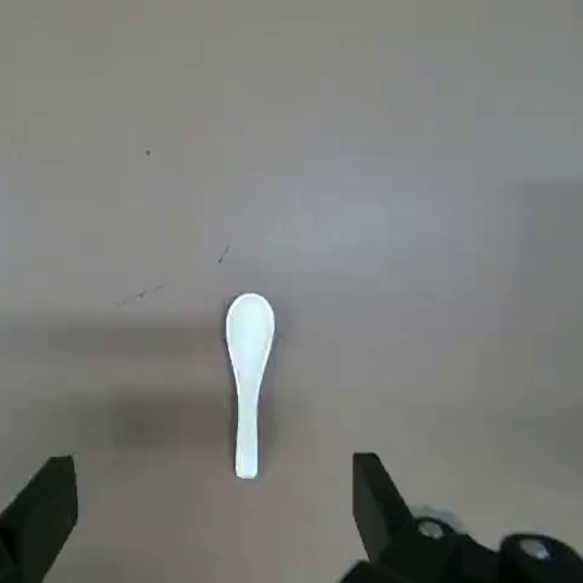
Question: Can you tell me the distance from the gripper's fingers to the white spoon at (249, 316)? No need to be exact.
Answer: Approx. 190 millimetres.

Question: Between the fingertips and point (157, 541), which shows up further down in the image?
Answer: Point (157, 541).

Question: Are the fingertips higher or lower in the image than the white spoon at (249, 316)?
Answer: Lower.

